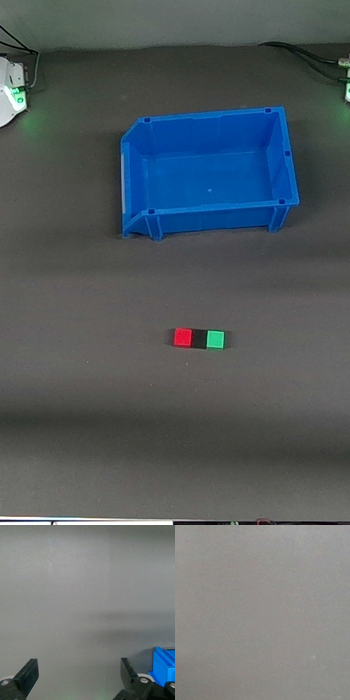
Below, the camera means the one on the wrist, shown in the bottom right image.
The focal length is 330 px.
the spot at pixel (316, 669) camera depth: 589 millimeters
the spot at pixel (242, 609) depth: 564 millimeters
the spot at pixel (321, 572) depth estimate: 568 millimeters
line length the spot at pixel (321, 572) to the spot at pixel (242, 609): 143 millimeters
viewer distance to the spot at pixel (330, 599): 575 millimeters
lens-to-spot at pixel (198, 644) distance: 565 millimeters
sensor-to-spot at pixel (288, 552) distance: 558 millimeters
